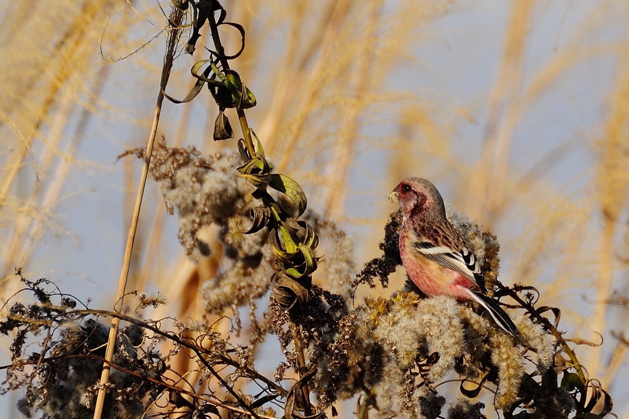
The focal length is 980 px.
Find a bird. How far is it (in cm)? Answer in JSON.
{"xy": [440, 252], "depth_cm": 74.0}
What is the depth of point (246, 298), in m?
0.681
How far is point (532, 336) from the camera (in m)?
0.563
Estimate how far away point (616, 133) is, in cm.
96.6
